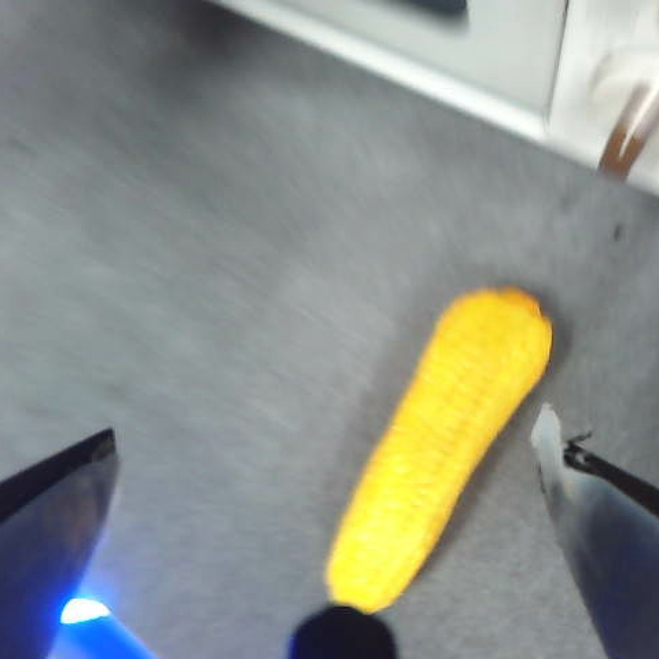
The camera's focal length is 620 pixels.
In the wrist view, the vertical jog that puts the tool tip in line with the knob at (645, 103) is sixty-eight millimetres up.
The lateral shift required before the jaws line up with the knob at (645, 103) is eighty-eight millimetres right.
The lateral offset of the oven at (503, 54) from the gripper fingertips is fifty-eight millimetres right.
